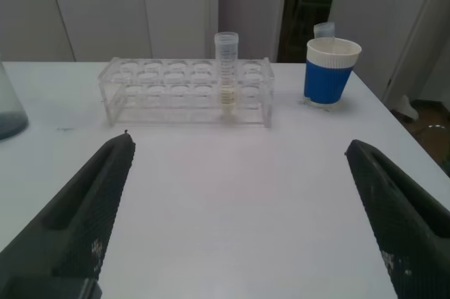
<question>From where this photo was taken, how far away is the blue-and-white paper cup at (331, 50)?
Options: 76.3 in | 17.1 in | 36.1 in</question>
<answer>17.1 in</answer>
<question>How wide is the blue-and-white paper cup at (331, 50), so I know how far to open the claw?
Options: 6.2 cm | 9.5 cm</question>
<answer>6.2 cm</answer>
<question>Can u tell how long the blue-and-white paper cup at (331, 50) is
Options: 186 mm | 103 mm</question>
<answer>103 mm</answer>
